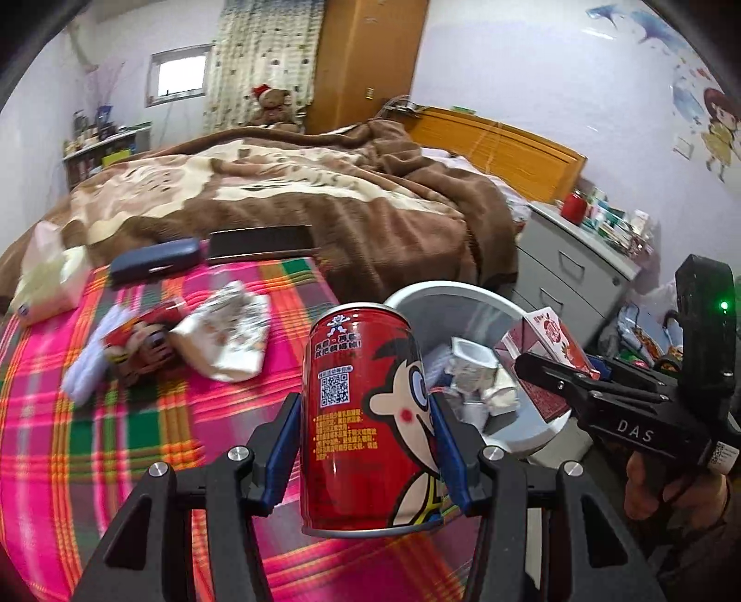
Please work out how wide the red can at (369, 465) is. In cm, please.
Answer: Roughly 4.5 cm.
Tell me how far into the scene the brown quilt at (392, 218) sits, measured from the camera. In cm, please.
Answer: Depth: 66.9 cm.
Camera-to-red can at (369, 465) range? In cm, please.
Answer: Approximately 7.6 cm.
